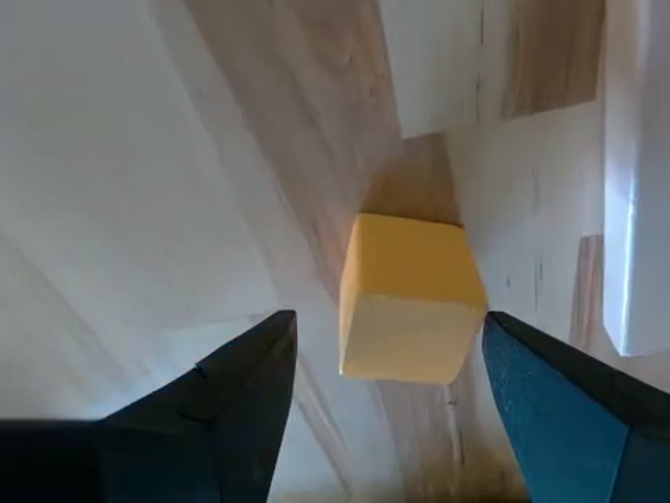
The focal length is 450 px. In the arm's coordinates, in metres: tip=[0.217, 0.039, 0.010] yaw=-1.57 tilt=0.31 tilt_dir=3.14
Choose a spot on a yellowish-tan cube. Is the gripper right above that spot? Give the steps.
Yellowish-tan cube: pixel (409, 299)
Spot straight below the gripper: (398, 334)
Offset right in the image: about 0.002 m
Offset up in the image: about 0.014 m
Image right, in the arm's axes = (cos(yaw), sin(yaw)) = (cos(-1.57), sin(-1.57)) = (0.001, -1.000)
Image up, in the arm's axes = (-sin(yaw), cos(yaw)) = (1.000, 0.001)
Move = offset right * image right + offset up * image up = 0.002 * (0.001, -1.000) + 0.014 * (1.000, 0.001) = (0.014, -0.002) m
Target = tip + move = (0.217, 0.039) + (0.014, -0.002) = (0.231, 0.037) m
Length of the move = sqrt(0.014^2 + (-0.002)^2) = 0.014 m
Lined up (within 0.02 m)? 0.014 < 0.02, so yes
